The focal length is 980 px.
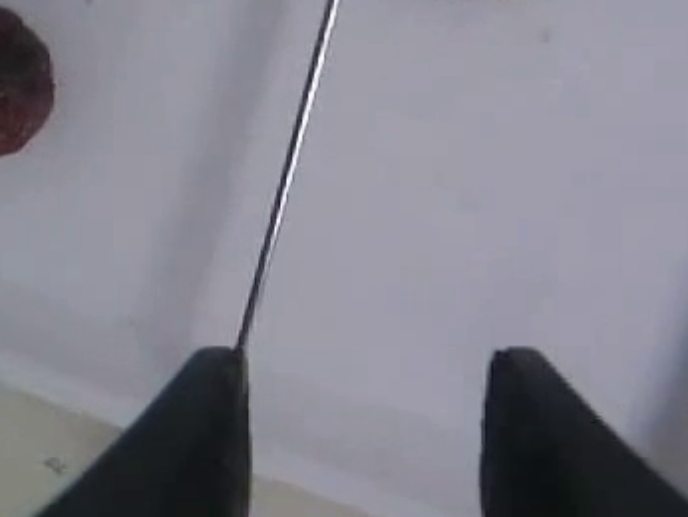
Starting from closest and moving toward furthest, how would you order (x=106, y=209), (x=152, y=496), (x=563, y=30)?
(x=152, y=496), (x=563, y=30), (x=106, y=209)

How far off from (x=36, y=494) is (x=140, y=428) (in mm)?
141

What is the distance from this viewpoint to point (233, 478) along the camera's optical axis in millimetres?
109

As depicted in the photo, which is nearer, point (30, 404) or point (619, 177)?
point (619, 177)

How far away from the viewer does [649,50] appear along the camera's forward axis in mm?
175

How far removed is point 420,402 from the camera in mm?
203

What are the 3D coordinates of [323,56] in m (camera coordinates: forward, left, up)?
(0.184, 0.004, 0.038)

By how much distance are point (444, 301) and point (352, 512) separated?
0.052 metres

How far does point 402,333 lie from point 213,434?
0.105m

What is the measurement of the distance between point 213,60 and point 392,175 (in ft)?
0.136

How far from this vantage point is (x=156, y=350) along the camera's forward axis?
20.9cm

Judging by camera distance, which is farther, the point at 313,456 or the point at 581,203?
the point at 313,456

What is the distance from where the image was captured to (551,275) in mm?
191

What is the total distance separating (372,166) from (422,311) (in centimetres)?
3.1

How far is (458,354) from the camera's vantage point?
0.652ft

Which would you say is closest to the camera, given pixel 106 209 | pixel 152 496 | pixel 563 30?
pixel 152 496

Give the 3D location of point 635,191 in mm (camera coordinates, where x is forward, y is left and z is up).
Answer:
(183, -55, 13)

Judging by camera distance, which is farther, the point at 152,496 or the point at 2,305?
the point at 2,305

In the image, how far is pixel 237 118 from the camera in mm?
190

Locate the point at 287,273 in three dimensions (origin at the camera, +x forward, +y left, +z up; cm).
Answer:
(19.9, 1.1, -0.3)

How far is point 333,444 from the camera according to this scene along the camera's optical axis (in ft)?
0.680

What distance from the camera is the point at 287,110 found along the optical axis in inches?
7.41
